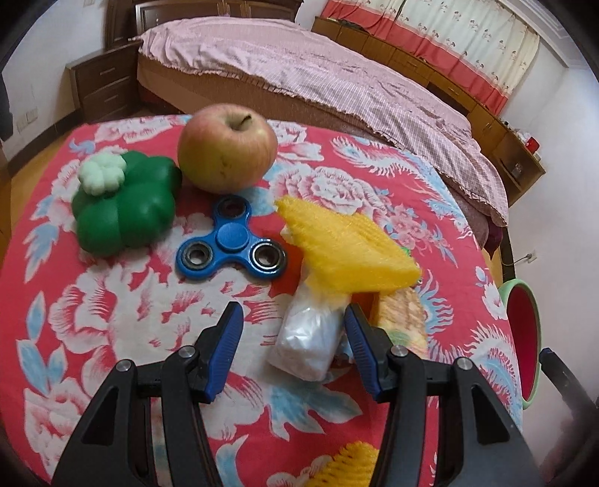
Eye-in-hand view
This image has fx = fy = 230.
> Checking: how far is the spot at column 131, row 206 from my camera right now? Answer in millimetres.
118 millimetres
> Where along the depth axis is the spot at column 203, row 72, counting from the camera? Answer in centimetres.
65.1 centimetres
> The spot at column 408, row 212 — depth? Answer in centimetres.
23.5 centimetres
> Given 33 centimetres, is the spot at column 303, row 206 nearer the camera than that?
yes
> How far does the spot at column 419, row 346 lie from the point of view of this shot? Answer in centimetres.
10.7 centimetres
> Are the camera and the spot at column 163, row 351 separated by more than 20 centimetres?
no
